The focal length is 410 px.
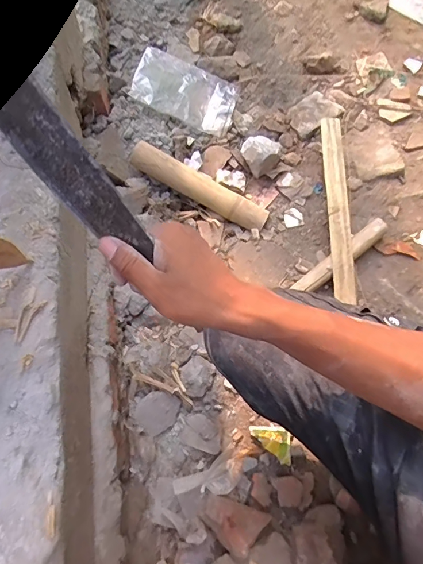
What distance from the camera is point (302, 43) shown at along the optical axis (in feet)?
3.16

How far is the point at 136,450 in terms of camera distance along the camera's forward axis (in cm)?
65.1

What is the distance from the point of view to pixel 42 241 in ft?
1.47

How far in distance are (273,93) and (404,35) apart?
39.5cm

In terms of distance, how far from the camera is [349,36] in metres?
0.98

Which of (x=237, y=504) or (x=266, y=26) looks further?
(x=266, y=26)

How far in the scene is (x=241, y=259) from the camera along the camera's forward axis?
0.77 metres

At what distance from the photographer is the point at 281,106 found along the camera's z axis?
0.90m

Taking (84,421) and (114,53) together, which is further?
(114,53)

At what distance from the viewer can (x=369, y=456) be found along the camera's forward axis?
39.6 cm

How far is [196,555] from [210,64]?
0.92 metres

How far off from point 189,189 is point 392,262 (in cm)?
41.1

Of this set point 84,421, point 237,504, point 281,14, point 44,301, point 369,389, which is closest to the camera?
point 369,389

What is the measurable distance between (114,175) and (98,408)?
0.42 metres

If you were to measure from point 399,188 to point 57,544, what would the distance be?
80.2 cm

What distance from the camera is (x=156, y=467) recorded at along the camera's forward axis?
0.66 m

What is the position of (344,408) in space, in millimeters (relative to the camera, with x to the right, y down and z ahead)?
(132, 125, 406)

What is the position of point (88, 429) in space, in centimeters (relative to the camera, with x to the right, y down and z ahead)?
(-15.8, 18.9, 52.6)

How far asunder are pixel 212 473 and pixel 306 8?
41.87 inches

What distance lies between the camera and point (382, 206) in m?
0.82

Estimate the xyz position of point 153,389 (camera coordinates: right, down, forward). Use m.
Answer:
(-0.095, 0.177, 0.671)

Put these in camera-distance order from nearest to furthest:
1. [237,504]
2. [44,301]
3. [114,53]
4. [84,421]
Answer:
[44,301] → [84,421] → [237,504] → [114,53]
